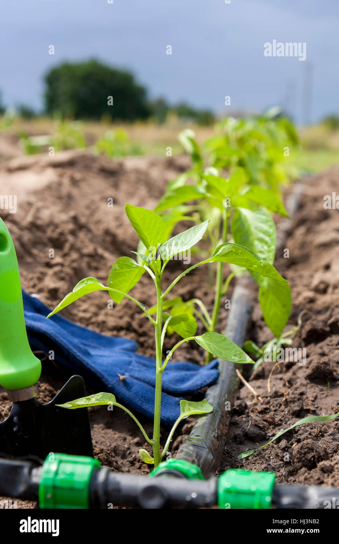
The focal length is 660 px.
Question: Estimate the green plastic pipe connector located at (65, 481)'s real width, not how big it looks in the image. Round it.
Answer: It measures about 4 cm.

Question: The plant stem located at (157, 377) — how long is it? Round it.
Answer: About 15 cm, I think.

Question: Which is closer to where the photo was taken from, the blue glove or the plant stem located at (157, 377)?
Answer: That's the plant stem.

